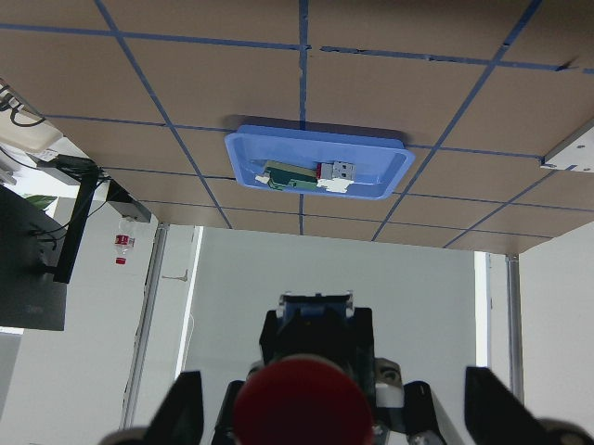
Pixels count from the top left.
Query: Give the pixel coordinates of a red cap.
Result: (302, 410)
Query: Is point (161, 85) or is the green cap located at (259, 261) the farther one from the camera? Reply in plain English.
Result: I can't tell, because I don't see any green cap.
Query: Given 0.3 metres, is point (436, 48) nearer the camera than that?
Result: Nope
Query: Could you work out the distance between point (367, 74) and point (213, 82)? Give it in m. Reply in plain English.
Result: The direct distance between point (367, 74) and point (213, 82) works out to 0.223 metres.
